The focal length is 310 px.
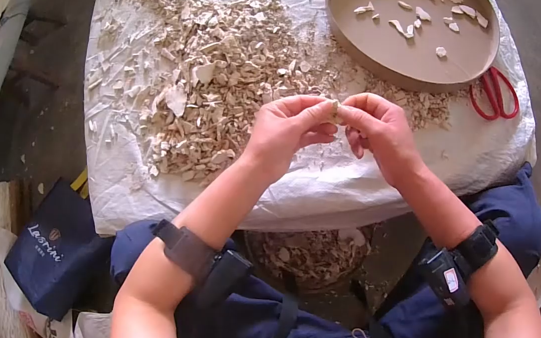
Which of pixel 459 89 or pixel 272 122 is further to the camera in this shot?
pixel 459 89

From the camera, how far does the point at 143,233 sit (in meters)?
0.34

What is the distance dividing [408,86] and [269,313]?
16.08 inches

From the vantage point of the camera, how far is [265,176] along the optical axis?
1.055 ft

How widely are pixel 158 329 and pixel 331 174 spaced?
312 millimetres

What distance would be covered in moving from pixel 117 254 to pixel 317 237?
44.9cm

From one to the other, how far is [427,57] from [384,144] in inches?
9.48

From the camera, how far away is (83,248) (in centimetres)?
71.5

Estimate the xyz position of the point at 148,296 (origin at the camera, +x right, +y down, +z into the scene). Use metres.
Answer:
(-0.124, 0.126, 0.272)

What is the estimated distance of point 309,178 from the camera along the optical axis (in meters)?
0.45

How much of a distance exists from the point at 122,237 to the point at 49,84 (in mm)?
1019

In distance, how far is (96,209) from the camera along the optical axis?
51.4 cm

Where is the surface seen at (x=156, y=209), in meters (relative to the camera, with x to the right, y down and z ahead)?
(-0.190, 0.065, 0.484)

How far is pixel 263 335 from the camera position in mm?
387

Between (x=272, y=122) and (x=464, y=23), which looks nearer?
(x=272, y=122)

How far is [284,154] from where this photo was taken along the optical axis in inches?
12.83

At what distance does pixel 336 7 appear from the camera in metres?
0.47

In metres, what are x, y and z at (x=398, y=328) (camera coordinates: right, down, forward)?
(0.198, 0.241, 0.395)

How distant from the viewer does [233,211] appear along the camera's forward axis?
315 millimetres

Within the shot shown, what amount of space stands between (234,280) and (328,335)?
23.5 centimetres
